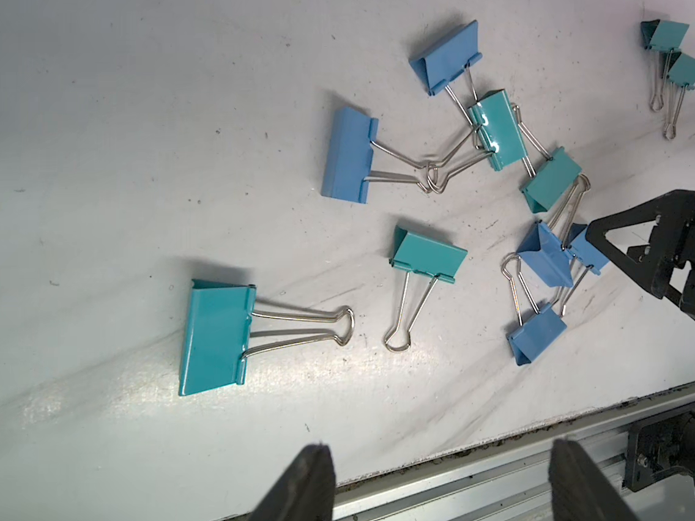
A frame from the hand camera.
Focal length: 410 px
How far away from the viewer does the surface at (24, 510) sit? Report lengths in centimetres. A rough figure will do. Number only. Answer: 24
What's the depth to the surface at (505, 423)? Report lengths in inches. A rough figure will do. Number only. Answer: 14
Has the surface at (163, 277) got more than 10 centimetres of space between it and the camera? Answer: Yep
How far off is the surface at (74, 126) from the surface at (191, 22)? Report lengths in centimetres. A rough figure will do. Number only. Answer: 7
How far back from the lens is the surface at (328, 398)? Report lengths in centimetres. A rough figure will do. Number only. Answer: 28
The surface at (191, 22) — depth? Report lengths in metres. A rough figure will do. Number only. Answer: 0.22
